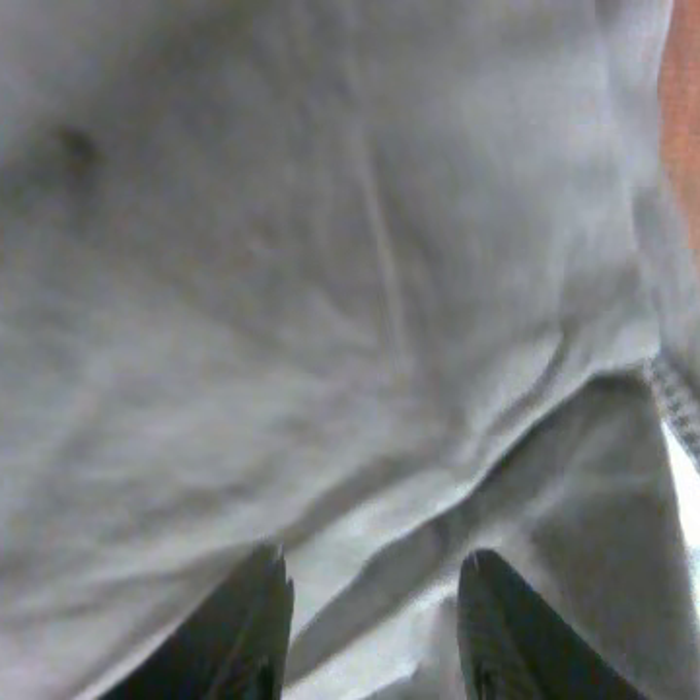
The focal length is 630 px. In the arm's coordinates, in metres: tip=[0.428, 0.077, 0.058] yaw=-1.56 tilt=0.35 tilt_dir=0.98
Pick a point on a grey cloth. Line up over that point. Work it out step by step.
Grey cloth: pixel (224, 265)
Where the gripper would land: (449, 430)
Gap right in the picture ~ -0.061 m
Gap up in the picture ~ 0.039 m
Picture right, in the arm's axes = (cos(yaw), sin(yaw)) = (cos(-1.56), sin(-1.56)) = (0.011, -1.000)
Picture up, in the arm's axes = (-sin(yaw), cos(yaw)) = (1.000, 0.011)
Move = gap right * picture right + gap up * picture up = -0.061 * (0.011, -1.000) + 0.039 * (1.000, 0.011) = (0.038, 0.061) m
Target = tip + move = (0.428, 0.077) + (0.038, 0.061) = (0.466, 0.138) m
Length of the move = sqrt(0.038**2 + 0.061**2) = 0.072 m
Lined up before moving (within 0.02 m)? 0.072 >= 0.02, so no
